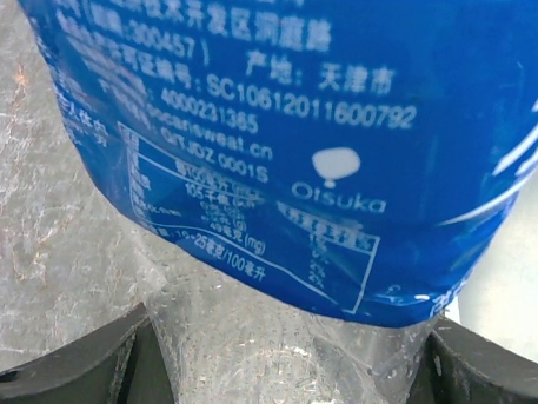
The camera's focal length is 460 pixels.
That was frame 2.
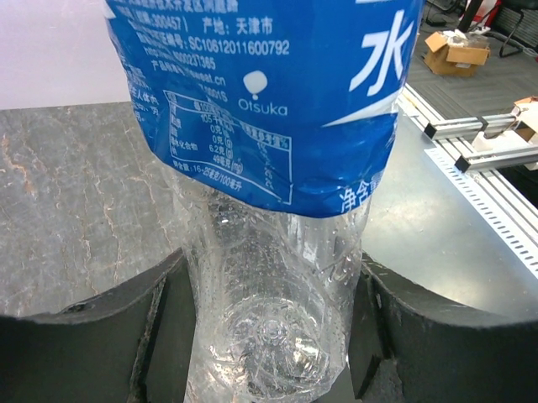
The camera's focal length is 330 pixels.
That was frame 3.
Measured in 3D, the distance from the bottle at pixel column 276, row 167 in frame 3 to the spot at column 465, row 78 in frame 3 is 3388 mm.
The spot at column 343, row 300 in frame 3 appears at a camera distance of 111 mm.
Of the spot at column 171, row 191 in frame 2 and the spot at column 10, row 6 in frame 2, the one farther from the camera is the spot at column 10, row 6 in frame 2.
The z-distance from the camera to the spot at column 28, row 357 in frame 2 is 342 mm.
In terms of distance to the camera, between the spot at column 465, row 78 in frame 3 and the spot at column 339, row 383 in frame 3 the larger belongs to the spot at column 465, row 78 in frame 3.
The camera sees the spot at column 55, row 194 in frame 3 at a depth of 522 mm.
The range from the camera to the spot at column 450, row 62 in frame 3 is 2767 mm.
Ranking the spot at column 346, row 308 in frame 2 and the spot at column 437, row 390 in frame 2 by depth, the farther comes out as the spot at column 437, row 390 in frame 2.
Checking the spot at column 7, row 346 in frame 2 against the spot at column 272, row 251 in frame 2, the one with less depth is the spot at column 272, row 251 in frame 2.
